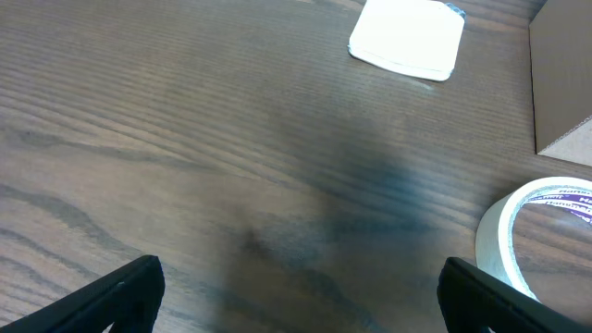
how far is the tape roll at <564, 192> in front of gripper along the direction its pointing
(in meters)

0.076

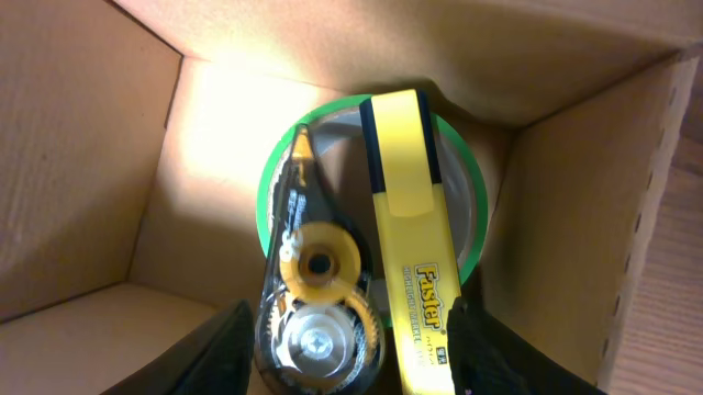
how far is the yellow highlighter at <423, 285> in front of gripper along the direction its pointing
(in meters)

0.024

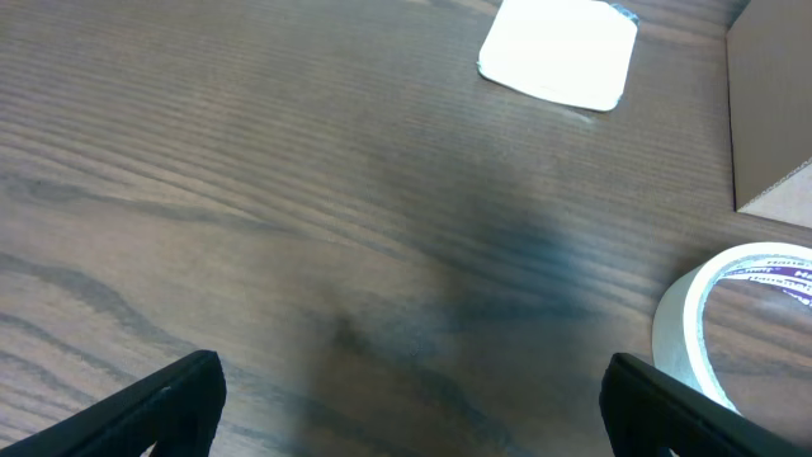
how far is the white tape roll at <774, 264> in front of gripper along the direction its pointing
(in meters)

0.076

